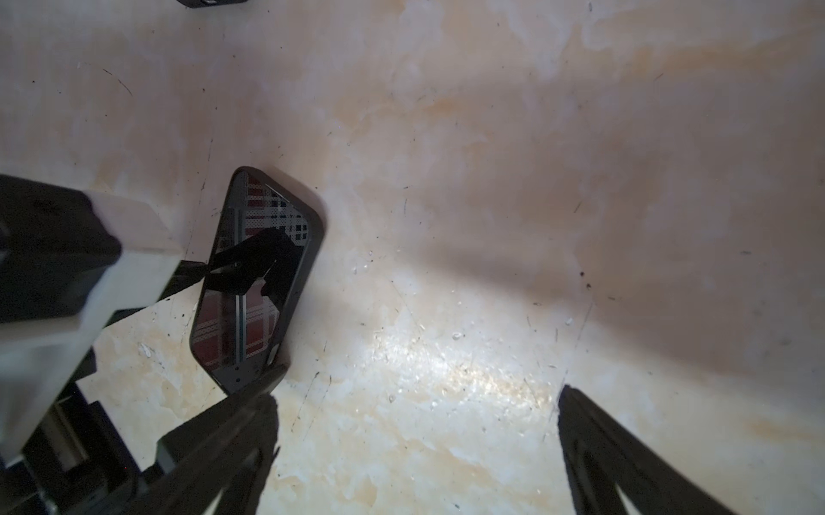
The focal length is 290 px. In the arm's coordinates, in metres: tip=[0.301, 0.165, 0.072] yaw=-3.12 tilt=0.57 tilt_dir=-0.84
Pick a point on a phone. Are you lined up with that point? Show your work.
Phone: at (256, 285)
Where the gripper would land: (459, 349)
Gap right in the image: about -0.138 m
Gap up in the image: about 0.025 m
Image right, in the arm's axes = (cos(yaw), sin(yaw)) = (cos(-3.12), sin(-3.12)) = (-1.000, -0.022)
Image up, in the arm's axes = (-sin(yaw), cos(yaw)) = (0.022, -1.000)
Move = gap right * image right + gap up * image up = -0.138 * (-1.000, -0.022) + 0.025 * (0.022, -1.000) = (0.139, -0.022) m
Goal = tip + move = (0.301, 0.165) + (0.139, -0.022) = (0.440, 0.143) m
Length of the move = sqrt(0.139^2 + (-0.022)^2) = 0.141 m
Lined up (within 0.02 m)? 0.141 >= 0.02, so no
